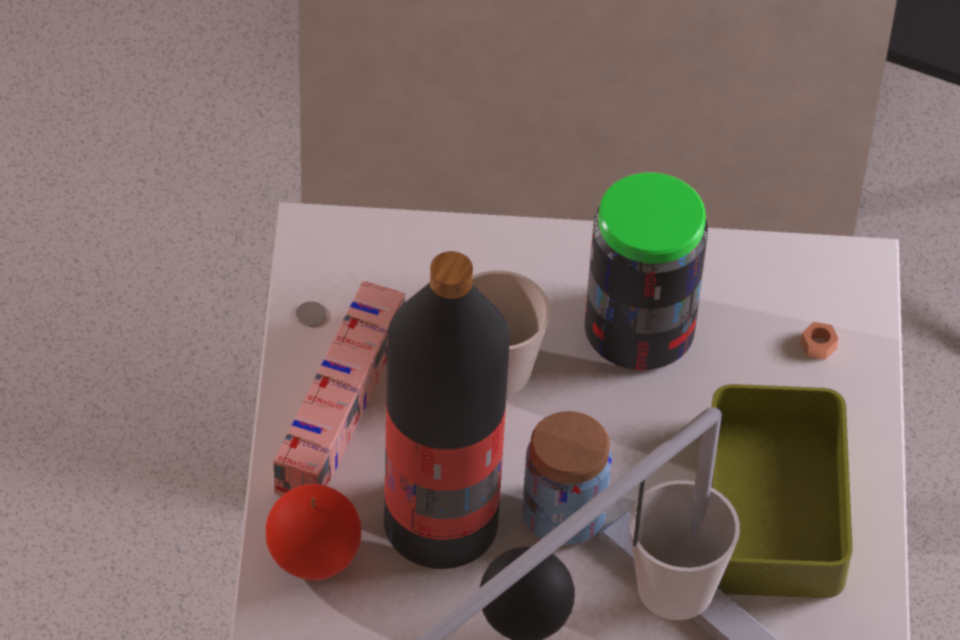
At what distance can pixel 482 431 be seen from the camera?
2.556 meters

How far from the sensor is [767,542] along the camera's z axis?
2.702m

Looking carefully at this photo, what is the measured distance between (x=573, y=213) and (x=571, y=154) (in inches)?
3.39

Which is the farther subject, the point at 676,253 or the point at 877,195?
the point at 877,195

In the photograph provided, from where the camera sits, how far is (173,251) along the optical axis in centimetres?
402.8

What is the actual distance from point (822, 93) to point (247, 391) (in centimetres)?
94.0

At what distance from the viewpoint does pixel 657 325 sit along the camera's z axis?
2.752 m

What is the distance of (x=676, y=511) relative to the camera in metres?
2.590

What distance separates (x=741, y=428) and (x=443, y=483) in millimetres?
293

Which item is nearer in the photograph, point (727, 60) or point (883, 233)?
point (727, 60)

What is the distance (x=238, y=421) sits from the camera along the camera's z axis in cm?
388.3

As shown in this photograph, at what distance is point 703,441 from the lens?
2.514 metres

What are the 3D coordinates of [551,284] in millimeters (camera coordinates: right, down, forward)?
(58, -29, 2855)

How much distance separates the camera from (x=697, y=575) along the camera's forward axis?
253.1 centimetres

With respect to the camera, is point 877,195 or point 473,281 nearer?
point 473,281

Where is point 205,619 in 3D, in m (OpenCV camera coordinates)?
(-0.290, 0.316, 3.723)

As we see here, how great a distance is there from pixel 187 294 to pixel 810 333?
131.6cm
